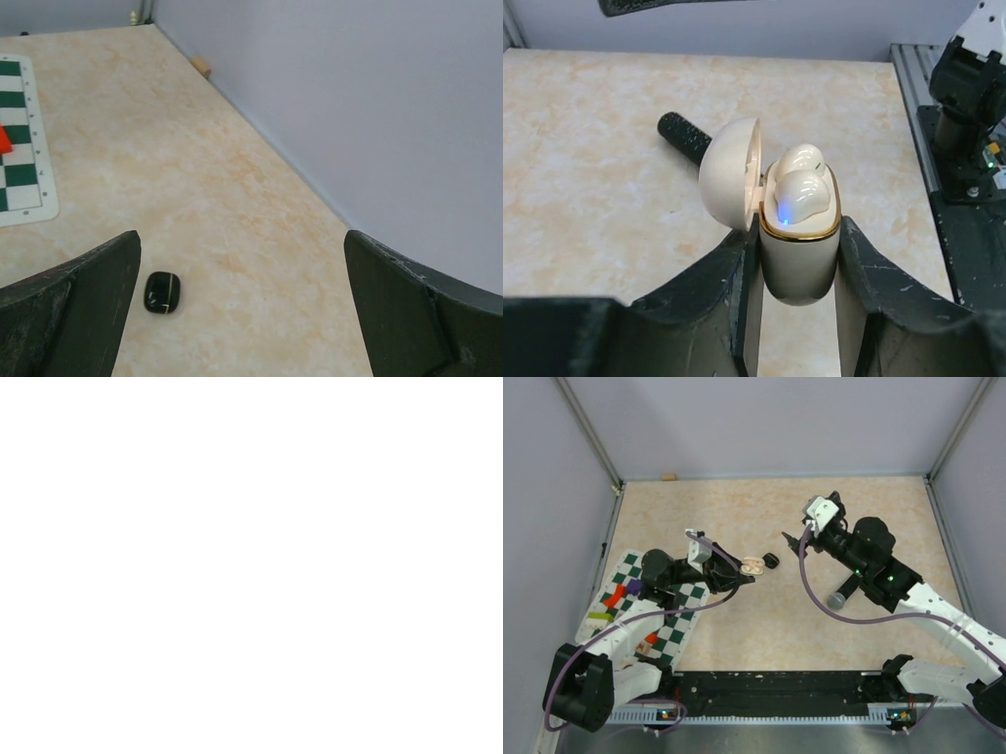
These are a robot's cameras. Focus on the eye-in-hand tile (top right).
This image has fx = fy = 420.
Report fingertip-to-cream charging case at pixel (x=797, y=265) range. Reply in plain English.
I'd put it at 4.0 cm.
